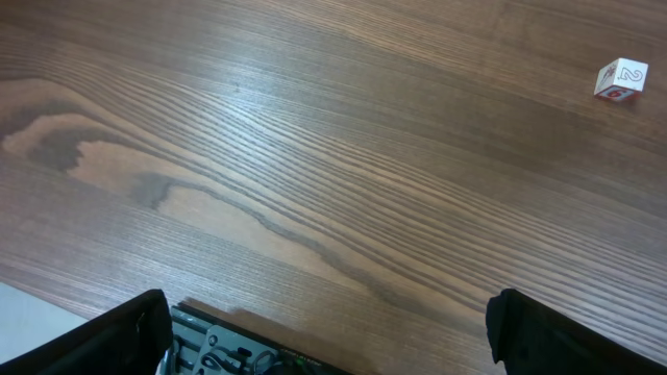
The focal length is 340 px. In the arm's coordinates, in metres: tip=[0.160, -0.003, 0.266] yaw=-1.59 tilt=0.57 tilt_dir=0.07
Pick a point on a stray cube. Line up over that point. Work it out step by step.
Stray cube: pixel (621, 77)
Where the gripper would land: (347, 248)
Offset right in the image ~ 0.281 m
Offset up in the image ~ 0.176 m
Image right, in the arm's axes = (cos(yaw), sin(yaw)) = (cos(-1.59), sin(-1.59)) = (-0.019, -1.000)
Image up, in the arm's axes = (-sin(yaw), cos(yaw)) = (1.000, -0.019)
Move = offset right * image right + offset up * image up = 0.281 * (-0.019, -1.000) + 0.176 * (1.000, -0.019) = (0.171, -0.284) m
New position = tip + move = (0.160, -0.003) + (0.171, -0.284) = (0.331, -0.287) m
Length of the move = sqrt(0.171**2 + (-0.284)**2) = 0.332 m
Already lined up (within 0.02 m)? 0.332 >= 0.02, so no
